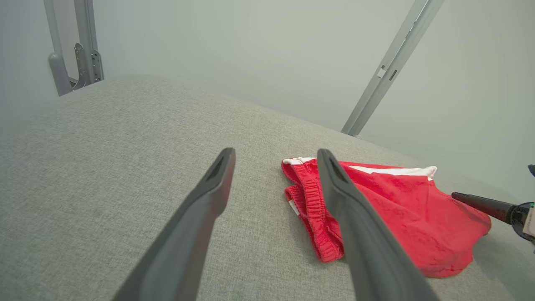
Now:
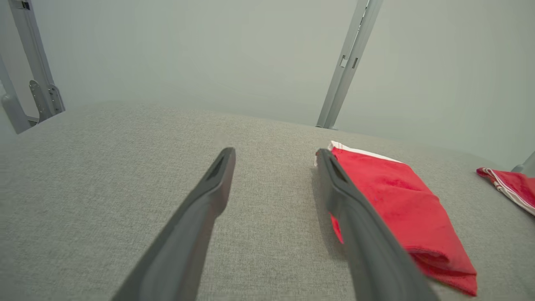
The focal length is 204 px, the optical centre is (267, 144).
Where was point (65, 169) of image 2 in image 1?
[113, 135]
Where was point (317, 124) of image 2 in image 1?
[342, 130]
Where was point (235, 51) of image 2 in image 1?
[275, 44]
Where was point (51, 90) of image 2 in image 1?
[93, 55]
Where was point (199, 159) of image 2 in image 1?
[234, 146]
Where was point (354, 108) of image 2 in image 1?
[383, 120]
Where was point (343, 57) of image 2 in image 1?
[382, 67]
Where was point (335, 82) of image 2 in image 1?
[369, 90]
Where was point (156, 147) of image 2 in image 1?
[195, 128]
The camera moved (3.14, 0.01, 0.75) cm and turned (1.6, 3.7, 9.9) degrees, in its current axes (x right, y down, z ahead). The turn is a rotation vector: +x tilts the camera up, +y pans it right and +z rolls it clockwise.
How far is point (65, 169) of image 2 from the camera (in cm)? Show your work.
In image 1: (113, 135)
Lens distortion: too large to triangulate
Depth ≈ 23.9 cm
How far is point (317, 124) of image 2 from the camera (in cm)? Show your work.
In image 1: (342, 130)
Lens distortion: small
Corrected for the turn = (342, 130) rotated by (-1.6, -3.7, -9.9) degrees = (324, 125)
Parallax in x = 324 − 317 = 7 px, too small to triangulate
Depth ≈ 79.3 cm
